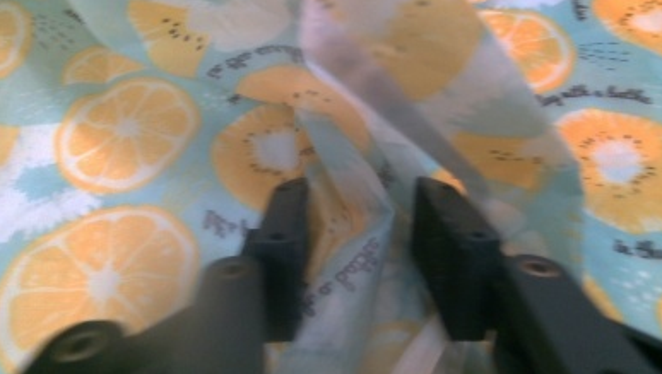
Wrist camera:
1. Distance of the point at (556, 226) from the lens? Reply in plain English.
The distance between the lens and the point at (556, 226) is 91 mm.
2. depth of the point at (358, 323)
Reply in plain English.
From the lens, the point at (358, 323) is about 80 mm away.
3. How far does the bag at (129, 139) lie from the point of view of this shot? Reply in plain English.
Seen from the camera, the bag at (129, 139) lies at a depth of 130 mm.
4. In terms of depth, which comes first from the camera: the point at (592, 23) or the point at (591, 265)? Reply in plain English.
Checking the point at (592, 23) against the point at (591, 265), the one with less depth is the point at (591, 265).
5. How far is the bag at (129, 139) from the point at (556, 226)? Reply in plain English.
The distance separating the bag at (129, 139) and the point at (556, 226) is roughly 135 mm.
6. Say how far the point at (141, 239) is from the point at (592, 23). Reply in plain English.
The segment joining the point at (141, 239) and the point at (592, 23) has a length of 191 mm.
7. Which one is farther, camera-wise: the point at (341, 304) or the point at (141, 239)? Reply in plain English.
Of the point at (341, 304) and the point at (141, 239), the one sitting further away is the point at (141, 239).
